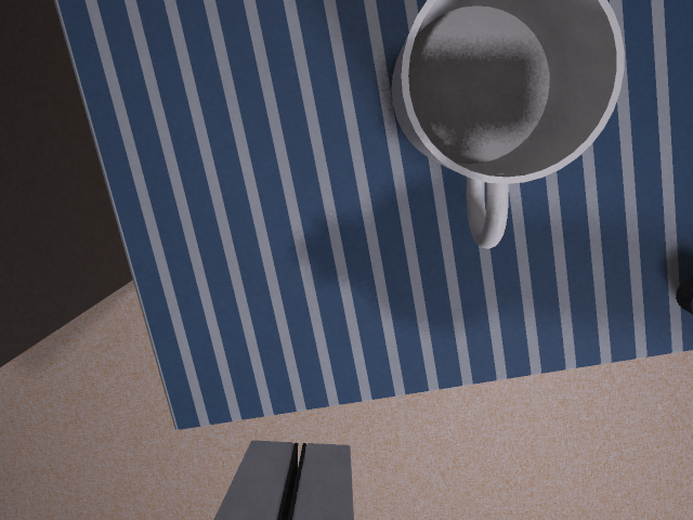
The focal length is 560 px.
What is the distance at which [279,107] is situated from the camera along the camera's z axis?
0.33 meters

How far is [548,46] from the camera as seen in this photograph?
0.30 metres

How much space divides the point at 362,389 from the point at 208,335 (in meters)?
0.11

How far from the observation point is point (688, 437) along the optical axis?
49.17 inches

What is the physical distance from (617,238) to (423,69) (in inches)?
6.09

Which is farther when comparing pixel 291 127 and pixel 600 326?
pixel 600 326

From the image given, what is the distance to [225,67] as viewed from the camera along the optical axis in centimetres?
32.4

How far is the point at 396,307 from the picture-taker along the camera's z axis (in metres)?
0.35

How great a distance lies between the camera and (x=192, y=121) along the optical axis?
0.33 metres

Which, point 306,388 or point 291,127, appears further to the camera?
point 306,388

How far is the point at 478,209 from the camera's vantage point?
30.7 centimetres

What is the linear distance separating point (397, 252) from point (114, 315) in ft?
3.42

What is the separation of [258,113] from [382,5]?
9.2 centimetres

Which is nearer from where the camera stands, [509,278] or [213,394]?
[509,278]

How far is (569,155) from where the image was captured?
9.47 inches

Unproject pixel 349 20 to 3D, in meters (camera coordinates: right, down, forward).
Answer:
(0.002, -0.135, 0.316)

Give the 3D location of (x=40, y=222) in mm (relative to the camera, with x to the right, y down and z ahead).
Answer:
(-410, -50, 752)
